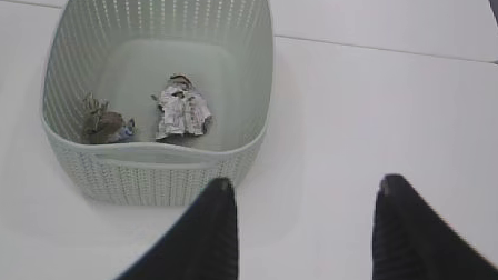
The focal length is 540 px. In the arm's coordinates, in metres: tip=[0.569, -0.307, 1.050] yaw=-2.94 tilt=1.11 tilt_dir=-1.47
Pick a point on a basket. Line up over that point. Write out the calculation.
Basket: at (151, 165)
Going straight down, the gripper lands: below the image
Error right in the image ≈ -0.054 m
Error up in the image ≈ 0.125 m
Image right, in the arm's axes = (cos(yaw), sin(yaw)) = (cos(-2.94), sin(-2.94)) = (-0.980, -0.200)
Image up, in the arm's axes = (-sin(yaw), cos(yaw)) = (0.200, -0.980)
Move = error right × image right + error up × image up = -0.054 × (-0.980, -0.200) + 0.125 × (0.200, -0.980) = (0.078, -0.112) m
Target = tip + move = (0.569, -0.307) + (0.078, -0.112) = (0.647, -0.419) m
Distance to move = √(0.078² + (-0.112)²) = 0.136 m
Lined up before the move (within 0.02 m)? 0.136 ≥ 0.02, so no
